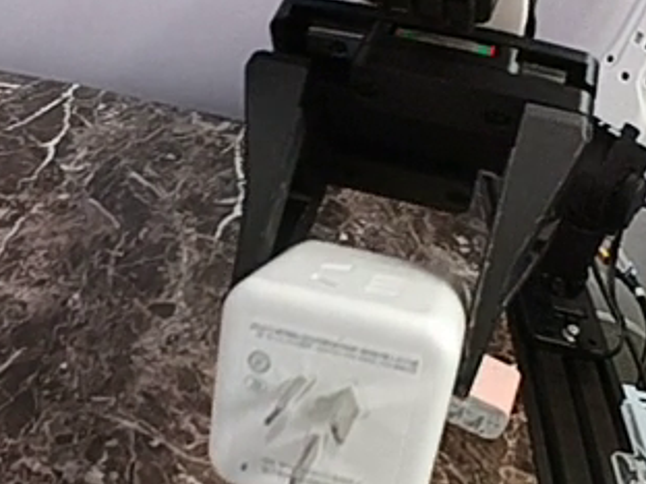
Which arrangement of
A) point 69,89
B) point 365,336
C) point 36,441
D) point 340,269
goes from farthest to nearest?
point 69,89, point 36,441, point 340,269, point 365,336

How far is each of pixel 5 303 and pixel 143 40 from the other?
0.400 m

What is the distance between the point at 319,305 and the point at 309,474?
0.148 feet

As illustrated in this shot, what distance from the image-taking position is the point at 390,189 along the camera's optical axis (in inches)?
9.77

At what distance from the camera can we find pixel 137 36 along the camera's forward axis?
71.6cm

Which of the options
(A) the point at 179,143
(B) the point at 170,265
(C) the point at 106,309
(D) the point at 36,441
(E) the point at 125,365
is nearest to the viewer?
(D) the point at 36,441

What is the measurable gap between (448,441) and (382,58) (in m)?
0.269

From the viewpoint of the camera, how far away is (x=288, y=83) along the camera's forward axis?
0.205m

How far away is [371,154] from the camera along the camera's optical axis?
0.797ft

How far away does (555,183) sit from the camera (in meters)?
0.184

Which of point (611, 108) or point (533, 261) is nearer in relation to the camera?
point (533, 261)

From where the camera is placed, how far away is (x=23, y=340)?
0.384m

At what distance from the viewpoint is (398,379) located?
0.524 ft

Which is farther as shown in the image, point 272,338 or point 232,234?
point 232,234

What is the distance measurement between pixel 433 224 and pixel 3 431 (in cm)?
39.2

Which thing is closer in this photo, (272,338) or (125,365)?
(272,338)

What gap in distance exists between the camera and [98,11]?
70.2cm

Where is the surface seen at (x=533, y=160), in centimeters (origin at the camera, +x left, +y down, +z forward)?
(-5.6, -2.2, 18.6)

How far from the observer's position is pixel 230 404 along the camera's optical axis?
0.173 m

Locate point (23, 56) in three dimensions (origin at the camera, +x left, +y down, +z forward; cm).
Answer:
(33.5, -21.1, 73.4)

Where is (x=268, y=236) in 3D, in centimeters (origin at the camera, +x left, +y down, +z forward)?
(1.5, -0.1, 20.0)

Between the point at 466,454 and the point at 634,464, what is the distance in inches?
4.70

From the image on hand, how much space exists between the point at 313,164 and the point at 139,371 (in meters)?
0.209
